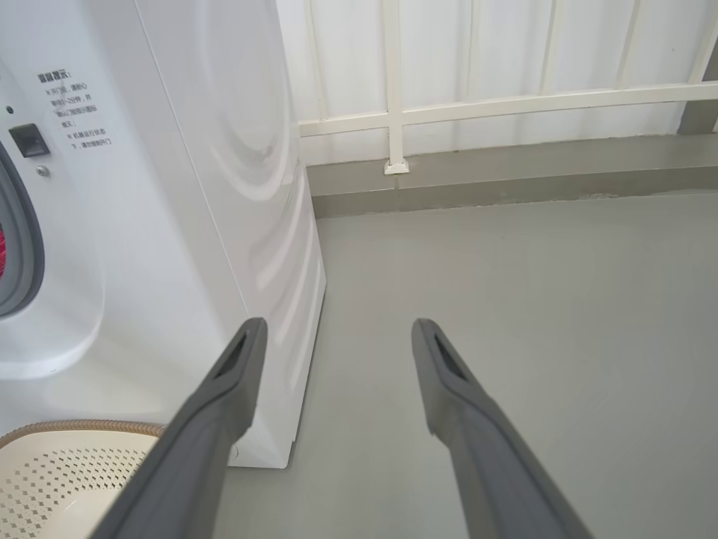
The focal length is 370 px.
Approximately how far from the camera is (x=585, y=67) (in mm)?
1085

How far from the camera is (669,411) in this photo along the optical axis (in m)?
0.541

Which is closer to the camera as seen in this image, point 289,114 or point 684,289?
point 289,114

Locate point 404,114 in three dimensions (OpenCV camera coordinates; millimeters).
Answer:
(130, -458, 1147)

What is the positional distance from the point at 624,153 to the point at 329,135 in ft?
2.916

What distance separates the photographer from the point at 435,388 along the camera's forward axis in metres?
0.089

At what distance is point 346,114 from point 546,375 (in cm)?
95.8

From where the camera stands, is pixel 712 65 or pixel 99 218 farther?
pixel 712 65

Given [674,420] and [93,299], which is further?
[674,420]

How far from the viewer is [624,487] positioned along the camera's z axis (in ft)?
1.505

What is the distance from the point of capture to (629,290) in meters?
0.761

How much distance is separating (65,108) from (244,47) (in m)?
0.260

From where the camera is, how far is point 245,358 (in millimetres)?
86

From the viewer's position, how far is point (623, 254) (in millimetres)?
858

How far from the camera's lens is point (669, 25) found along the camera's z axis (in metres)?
1.037

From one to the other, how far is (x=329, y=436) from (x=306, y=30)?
1090 mm

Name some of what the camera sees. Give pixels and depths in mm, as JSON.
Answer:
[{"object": "railing", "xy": [523, 102], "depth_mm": 1121}, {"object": "washing machine", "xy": [185, 187], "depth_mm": 279}]

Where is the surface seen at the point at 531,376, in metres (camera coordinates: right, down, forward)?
(0.281, 0.175, 0.612)
